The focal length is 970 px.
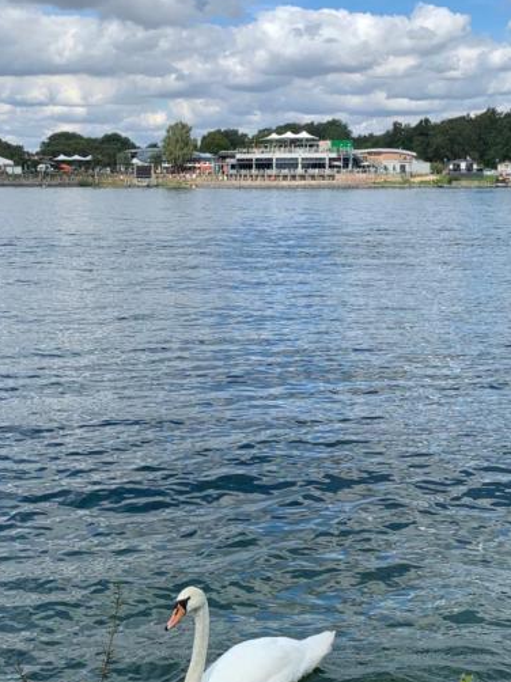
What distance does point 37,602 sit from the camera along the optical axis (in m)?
10.5

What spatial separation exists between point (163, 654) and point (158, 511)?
400cm

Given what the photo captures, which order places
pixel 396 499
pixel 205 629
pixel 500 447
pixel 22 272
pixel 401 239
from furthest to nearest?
pixel 401 239 → pixel 22 272 → pixel 500 447 → pixel 396 499 → pixel 205 629

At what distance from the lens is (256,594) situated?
35.8ft

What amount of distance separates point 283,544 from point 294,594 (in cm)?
142

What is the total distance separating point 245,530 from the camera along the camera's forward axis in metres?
12.8

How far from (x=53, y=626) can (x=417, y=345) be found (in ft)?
60.8

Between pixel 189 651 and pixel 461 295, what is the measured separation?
1189 inches

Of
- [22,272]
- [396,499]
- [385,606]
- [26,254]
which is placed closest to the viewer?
[385,606]

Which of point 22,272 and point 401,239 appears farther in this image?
point 401,239

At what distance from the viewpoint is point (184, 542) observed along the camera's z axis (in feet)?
40.4

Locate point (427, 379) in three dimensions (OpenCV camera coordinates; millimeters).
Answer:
(3975, 890, 22500)

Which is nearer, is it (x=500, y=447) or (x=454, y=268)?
(x=500, y=447)

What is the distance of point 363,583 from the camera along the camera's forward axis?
1112 cm

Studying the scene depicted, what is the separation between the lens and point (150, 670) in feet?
30.3

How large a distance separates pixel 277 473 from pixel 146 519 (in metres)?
2.75

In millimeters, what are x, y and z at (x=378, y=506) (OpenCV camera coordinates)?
(1720, 2304, 13655)

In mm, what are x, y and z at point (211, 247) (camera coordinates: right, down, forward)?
(-2918, -6171, 64166)

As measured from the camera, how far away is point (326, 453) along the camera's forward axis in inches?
640

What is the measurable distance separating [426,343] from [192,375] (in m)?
7.83

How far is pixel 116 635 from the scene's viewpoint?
32.2 feet

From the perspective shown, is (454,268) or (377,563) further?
(454,268)

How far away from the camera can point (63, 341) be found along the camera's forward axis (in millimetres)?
27531
